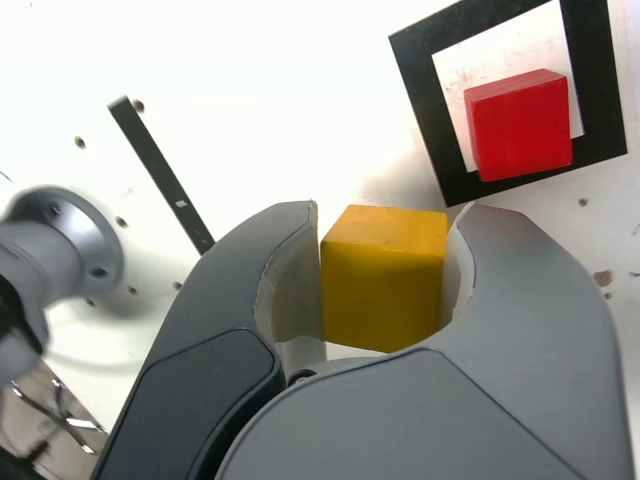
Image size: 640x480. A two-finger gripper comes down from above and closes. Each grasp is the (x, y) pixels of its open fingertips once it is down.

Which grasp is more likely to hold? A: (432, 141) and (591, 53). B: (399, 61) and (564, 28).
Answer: A

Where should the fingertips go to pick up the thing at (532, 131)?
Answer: [[448, 134], [576, 103]]

